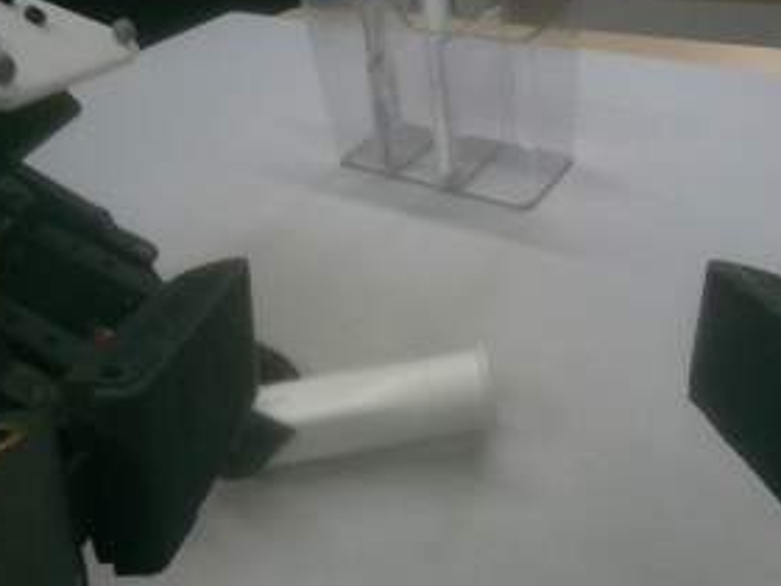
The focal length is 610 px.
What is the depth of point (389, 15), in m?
0.277
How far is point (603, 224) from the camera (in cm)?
28.6
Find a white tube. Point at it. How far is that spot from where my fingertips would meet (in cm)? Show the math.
Where the fingertips would meet: pixel (465, 287), depth ≈ 11.2 cm
White tube: pixel (375, 408), depth ≈ 18.4 cm
Ahead = object depth − fingertip depth = 18.4 − 11.2 = 7.2 cm
Right of the fingertips ≈ -2.2 cm
Down from the fingertips ≈ 4.1 cm
Distance = √(ahead² + right² + down²) = √(7.2² + (-2.2)² + 4.1²) = 8.6 cm
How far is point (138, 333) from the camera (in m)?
0.073
